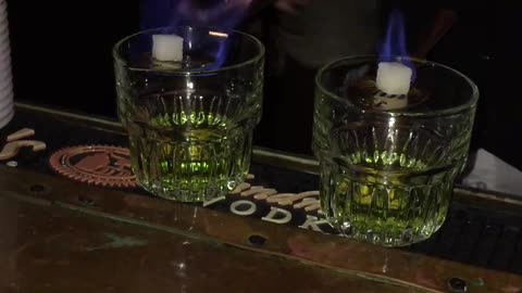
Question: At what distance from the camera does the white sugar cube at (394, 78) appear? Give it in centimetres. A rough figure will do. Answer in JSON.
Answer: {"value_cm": 76}

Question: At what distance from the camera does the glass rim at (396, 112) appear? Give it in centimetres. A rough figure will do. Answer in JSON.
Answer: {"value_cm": 75}

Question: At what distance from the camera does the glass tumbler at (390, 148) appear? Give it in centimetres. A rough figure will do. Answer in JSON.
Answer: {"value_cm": 78}

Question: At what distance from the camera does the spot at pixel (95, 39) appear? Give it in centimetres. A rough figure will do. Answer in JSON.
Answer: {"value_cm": 98}

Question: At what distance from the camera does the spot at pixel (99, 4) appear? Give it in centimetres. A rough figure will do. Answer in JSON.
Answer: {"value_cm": 96}

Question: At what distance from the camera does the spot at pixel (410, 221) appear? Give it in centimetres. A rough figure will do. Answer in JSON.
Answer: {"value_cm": 77}

